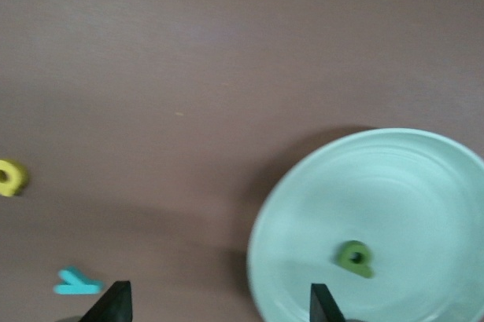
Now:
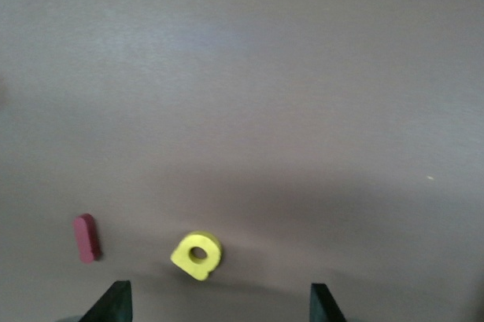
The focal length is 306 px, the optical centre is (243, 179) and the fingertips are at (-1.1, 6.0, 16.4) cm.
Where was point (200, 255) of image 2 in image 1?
[4, 176]
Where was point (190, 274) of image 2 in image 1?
out of view
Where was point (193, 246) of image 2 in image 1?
out of view
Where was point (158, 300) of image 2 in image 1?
out of view
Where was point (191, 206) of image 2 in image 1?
out of view
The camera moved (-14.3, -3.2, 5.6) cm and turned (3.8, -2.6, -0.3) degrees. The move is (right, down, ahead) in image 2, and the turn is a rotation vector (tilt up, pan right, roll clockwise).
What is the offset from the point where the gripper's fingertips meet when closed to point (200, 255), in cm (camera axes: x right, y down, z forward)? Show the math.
In image 1: (4, 176)
Lens distortion: small
Without the rotation = (4, 176) rotated by (-3.8, 2.6, 0.3) degrees = (25, 195)
Disparity in x = 25 - 200 = -175 px
Pixels from centre = 25 - 243 = -218 px
Depth = (focal length * move right - pixels from centre * move ahead) / disparity = (306 * (-14.3) - (-218) * 5.6) / (-175) = (-4375.8 - (-1220.8)) / (-175) = -3155 / (-175) = 18.0 cm
Right of the camera = (x - centre x) * depth / focal length = (200 - 243) * 18.0 / 306 = -2.5 cm
Down from the camera = (y - centre y) * depth / focal length = (255 - 179) * 18.0 / 306 = 4.5 cm
Offset = (right, down, depth) - fingertips = (-2.5, 4.5, 18.0) - (-1.1, 6.0, 16.4) = (-1.4, -1.5, 1.6) cm
Between the fingers? no
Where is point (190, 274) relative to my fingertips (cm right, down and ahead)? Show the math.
In image 1: out of view, so can't triangulate
Depth ≈ 17.8 cm
Right of the camera = (x - centre x) * depth / focal length = (190 - 243) * 17.8 / 306 = -3.1 cm
Down from the camera = (y - centre y) * depth / focal length = (274 - 179) * 17.8 / 306 = 5.5 cm
Offset = (right, down, depth) - fingertips = (-3.1, 5.5, 17.8) - (-1.1, 6.0, 16.4) = (-2.0, -0.5, 1.4) cm
Between the fingers? maybe
